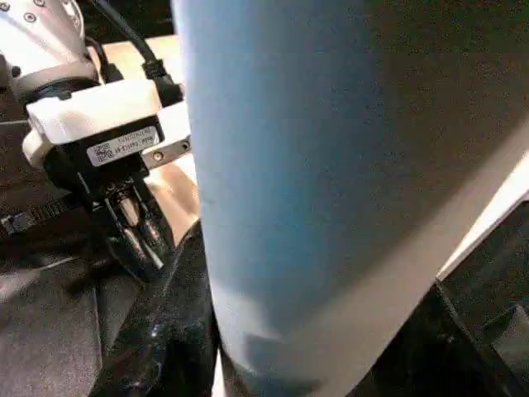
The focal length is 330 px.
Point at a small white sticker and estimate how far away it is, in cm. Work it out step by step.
Location: (114, 150)
Edges: (119, 136), (126, 155)
Size in the image = √((126 - 119)² + (155 - 136)²) = 20 px
True size ≈ 1.0 cm
Distance from the camera = focal length × true size / size in the image = 330 × 1.0 / 20 = 16.5 cm
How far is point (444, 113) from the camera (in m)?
0.039
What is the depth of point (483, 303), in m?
0.222
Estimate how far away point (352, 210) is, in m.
0.048
